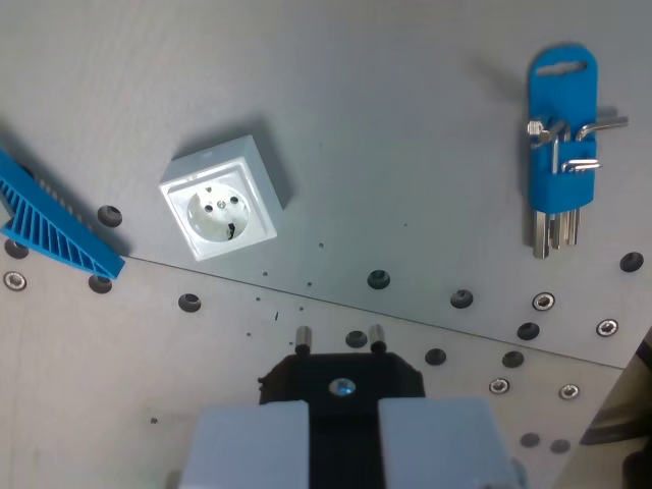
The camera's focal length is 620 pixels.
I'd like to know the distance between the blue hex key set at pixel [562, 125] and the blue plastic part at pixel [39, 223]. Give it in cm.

approx. 36.1 centimetres

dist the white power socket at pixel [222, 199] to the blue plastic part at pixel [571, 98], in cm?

approx. 24.3 centimetres

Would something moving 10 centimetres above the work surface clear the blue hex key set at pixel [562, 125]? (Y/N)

Y

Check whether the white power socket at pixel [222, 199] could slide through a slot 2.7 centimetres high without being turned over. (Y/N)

N

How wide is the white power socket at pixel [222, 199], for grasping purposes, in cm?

approx. 6.8 centimetres

